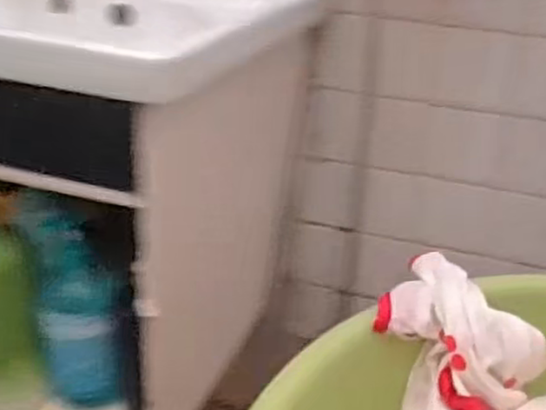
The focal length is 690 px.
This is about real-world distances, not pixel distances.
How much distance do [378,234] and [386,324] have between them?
522 millimetres

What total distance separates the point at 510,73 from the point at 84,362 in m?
0.638

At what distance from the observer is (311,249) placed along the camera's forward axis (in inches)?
40.72

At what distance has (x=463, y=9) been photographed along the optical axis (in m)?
0.875

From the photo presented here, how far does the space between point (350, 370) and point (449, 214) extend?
544 millimetres

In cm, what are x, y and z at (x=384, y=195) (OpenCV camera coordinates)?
(16.4, -1.4, 99.6)

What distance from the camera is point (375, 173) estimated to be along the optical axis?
0.987m

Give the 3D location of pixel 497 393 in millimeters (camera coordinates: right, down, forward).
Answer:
(154, 128, 466)

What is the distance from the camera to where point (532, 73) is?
34.89 inches

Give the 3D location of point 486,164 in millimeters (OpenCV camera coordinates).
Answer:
(303, -57, 955)

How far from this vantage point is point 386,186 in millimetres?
991

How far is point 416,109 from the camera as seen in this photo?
0.947 metres

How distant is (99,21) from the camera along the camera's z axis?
89.3 centimetres

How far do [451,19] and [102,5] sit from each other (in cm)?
45.8

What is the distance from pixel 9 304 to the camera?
0.756 m

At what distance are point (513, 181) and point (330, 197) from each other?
261 mm

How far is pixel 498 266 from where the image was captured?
99.2 centimetres

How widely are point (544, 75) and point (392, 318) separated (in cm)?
53.6
